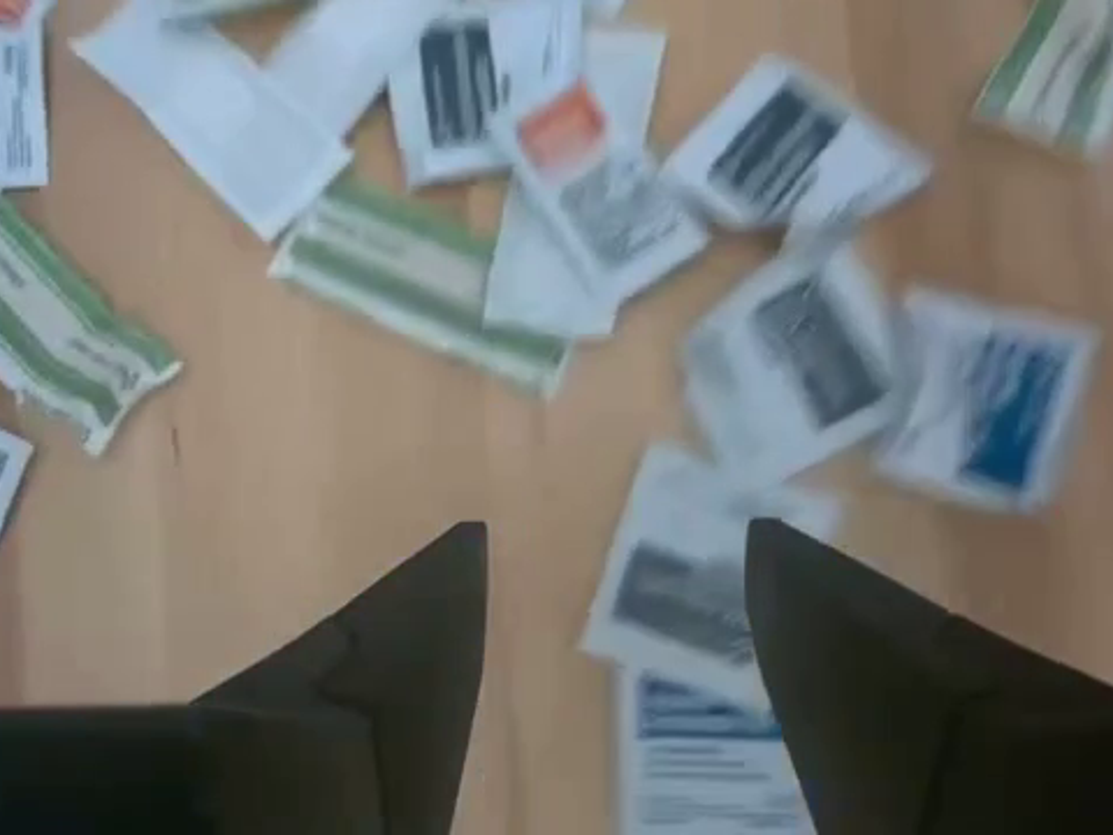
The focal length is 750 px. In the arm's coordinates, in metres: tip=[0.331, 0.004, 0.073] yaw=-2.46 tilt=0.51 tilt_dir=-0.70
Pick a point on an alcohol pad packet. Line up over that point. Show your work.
Alcohol pad packet: at (73, 356)
Going straight down, the gripper lands at: (629, 538)
Error right in the image ≈ -0.154 m
Error up in the image ≈ 0.050 m
Image right, in the arm's axes = (cos(yaw), sin(yaw)) = (cos(-2.46), sin(-2.46)) = (-0.777, -0.630)
Image up, in the arm's axes = (-sin(yaw), cos(yaw)) = (0.630, -0.777)
Move = error right · image right + error up · image up = -0.154 · (-0.777, -0.630) + 0.050 · (0.630, -0.777) = (0.151, 0.058) m
Goal = tip + move = (0.331, 0.004) + (0.151, 0.058) = (0.482, 0.062) m
Distance to move = √(0.151² + 0.058²) = 0.162 m
Already lined up (within 0.02 m)? 0.162 ≥ 0.02, so no
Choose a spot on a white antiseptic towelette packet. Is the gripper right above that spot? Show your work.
White antiseptic towelette packet: at (668, 622)
Going straight down, the gripper lands at: (629, 538)
Error right in the image ≈ 0.009 m
Error up in the image ≈ -0.021 m
Image right, in the arm's axes = (cos(yaw), sin(yaw)) = (cos(-2.46), sin(-2.46)) = (-0.777, -0.630)
Image up, in the arm's axes = (-sin(yaw), cos(yaw)) = (0.630, -0.777)
Move = error right · image right + error up · image up = 0.009 · (-0.777, -0.630) + (-0.021) · (0.630, -0.777) = (-0.020, 0.011) m
Goal = tip + move = (0.331, 0.004) + (-0.020, 0.011) = (0.311, 0.015) m
Distance to move = √((-0.020)² + 0.011²) = 0.023 m
Lined up (within 0.02 m)? 0.023 ≥ 0.02, so no
